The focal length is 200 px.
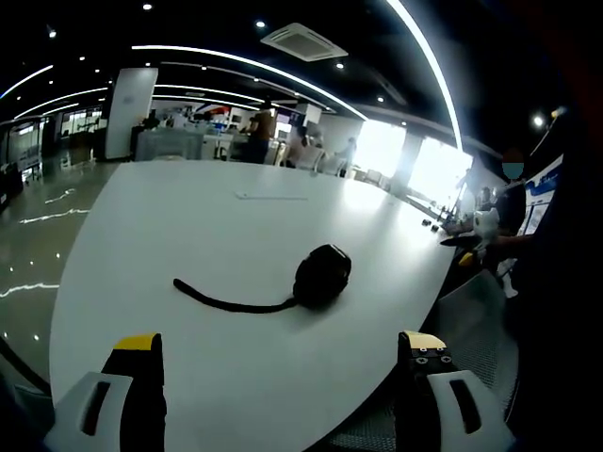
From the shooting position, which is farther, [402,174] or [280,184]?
[402,174]

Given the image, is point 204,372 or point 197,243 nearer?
point 204,372

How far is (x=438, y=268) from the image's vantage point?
548 millimetres

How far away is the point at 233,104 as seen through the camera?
5039mm

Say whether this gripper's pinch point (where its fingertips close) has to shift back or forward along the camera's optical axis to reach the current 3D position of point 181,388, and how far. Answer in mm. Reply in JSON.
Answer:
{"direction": "forward", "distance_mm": 19}

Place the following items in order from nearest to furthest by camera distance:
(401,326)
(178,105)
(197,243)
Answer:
(401,326), (197,243), (178,105)

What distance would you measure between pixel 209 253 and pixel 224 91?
6.52 meters

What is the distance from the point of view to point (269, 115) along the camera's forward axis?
2.87m

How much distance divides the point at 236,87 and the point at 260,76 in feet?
3.80

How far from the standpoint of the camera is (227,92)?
4712 mm

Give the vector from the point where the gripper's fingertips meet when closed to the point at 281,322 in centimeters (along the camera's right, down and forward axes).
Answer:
(-1.6, 5.5, 13.7)

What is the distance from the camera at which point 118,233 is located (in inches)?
11.62

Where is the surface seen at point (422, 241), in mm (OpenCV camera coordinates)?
(597, 14, 761)

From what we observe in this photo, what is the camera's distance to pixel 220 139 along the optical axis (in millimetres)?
3054

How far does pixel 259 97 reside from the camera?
5247 mm

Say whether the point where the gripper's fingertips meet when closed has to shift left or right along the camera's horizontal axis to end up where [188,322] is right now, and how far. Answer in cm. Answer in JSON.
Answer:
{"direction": "left", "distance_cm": 12.9}

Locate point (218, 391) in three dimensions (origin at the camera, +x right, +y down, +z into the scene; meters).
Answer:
(-0.072, 0.153, 0.147)

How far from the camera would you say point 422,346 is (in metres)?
0.08

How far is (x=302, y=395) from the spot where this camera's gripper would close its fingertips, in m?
0.12

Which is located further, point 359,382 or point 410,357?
point 359,382

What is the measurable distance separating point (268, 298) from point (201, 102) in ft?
21.98

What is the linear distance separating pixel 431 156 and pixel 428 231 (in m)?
4.32

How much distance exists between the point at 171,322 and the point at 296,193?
0.70 m

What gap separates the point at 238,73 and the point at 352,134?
150.59 inches

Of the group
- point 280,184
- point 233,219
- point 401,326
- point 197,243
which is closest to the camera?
point 401,326

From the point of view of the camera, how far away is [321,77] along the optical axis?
394.9 cm

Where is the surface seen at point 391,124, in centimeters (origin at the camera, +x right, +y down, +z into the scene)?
(286.5, -322.4, 446.6)
